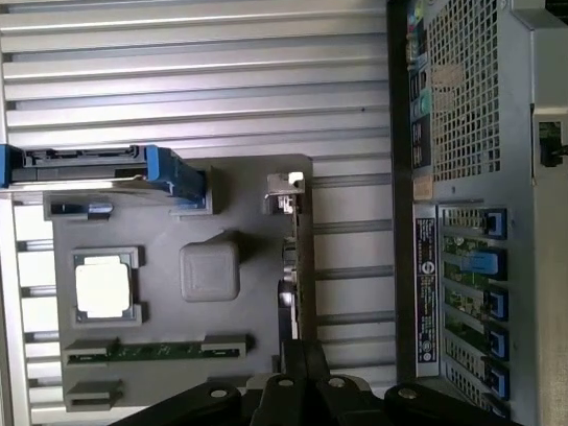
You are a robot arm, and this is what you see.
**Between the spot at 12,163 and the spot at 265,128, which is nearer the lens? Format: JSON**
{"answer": "spot at 12,163"}

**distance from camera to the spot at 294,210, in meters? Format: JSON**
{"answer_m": 0.263}

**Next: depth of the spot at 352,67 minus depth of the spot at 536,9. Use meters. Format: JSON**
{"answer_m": 0.157}

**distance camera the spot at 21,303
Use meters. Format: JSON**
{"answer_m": 0.343}

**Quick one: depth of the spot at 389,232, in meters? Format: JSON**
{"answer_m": 0.354}

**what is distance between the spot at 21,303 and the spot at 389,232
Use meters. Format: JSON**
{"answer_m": 0.324}

